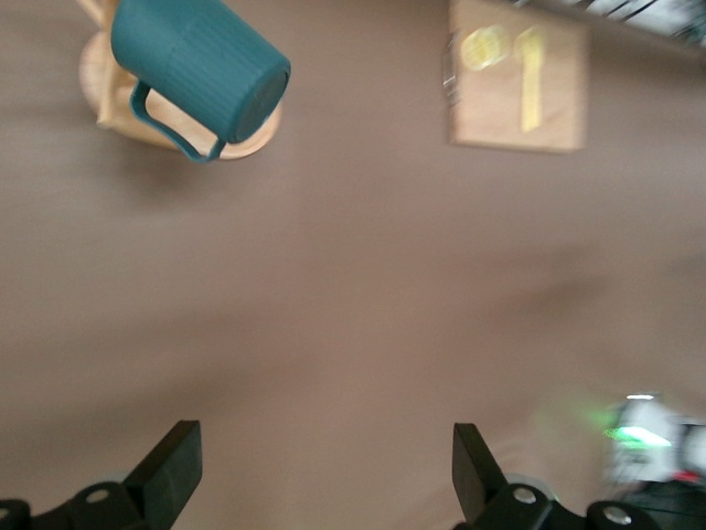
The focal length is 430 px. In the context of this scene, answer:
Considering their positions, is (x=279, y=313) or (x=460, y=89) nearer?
(x=279, y=313)

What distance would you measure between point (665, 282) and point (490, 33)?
831 millimetres

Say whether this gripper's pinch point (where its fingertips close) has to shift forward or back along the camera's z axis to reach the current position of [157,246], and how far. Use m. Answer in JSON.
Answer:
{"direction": "forward", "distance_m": 0.357}

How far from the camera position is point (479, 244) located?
2.550ft

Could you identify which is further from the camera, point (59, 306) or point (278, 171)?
point (278, 171)

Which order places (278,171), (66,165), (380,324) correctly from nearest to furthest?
1. (66,165)
2. (278,171)
3. (380,324)

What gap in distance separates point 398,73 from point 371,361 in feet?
1.493

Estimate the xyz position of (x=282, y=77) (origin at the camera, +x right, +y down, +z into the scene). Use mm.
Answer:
(-54, -140, 312)

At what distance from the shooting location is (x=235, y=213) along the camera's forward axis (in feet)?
1.847

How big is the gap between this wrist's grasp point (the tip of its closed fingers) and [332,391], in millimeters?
515

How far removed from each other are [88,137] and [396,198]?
420 mm

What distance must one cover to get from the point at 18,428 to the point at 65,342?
10.4 cm

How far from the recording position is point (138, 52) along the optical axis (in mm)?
275

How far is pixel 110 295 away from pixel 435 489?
645mm

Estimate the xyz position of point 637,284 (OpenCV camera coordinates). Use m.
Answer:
(0.693, 0.036, 1.046)

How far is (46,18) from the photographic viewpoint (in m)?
0.448

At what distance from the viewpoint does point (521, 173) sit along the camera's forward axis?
810 mm

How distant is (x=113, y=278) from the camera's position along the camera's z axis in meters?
0.502

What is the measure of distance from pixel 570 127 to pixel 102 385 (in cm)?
90.6

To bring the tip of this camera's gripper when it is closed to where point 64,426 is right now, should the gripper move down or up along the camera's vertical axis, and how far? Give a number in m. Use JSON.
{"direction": "down", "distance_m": 0.121}

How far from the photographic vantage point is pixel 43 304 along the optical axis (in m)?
0.472

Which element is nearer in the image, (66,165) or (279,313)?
(66,165)

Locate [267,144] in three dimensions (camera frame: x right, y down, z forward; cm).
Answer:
(-12.0, -16.8, 57.3)

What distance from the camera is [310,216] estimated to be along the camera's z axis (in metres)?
0.615

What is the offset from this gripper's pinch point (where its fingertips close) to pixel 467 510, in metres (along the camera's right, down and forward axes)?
(0.044, 0.011, -0.035)

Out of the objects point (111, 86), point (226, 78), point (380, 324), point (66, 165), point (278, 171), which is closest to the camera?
point (226, 78)

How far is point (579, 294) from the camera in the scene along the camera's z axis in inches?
37.00
